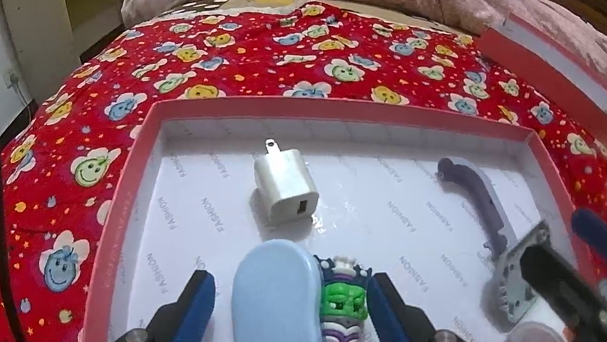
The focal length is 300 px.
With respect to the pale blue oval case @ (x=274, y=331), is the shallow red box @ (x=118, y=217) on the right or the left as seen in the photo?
Left
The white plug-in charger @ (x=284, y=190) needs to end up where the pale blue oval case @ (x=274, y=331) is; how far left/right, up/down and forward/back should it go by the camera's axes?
Left by 0.1 inches, down by 2.3 inches and back by 1.2 inches
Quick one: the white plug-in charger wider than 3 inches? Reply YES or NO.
NO
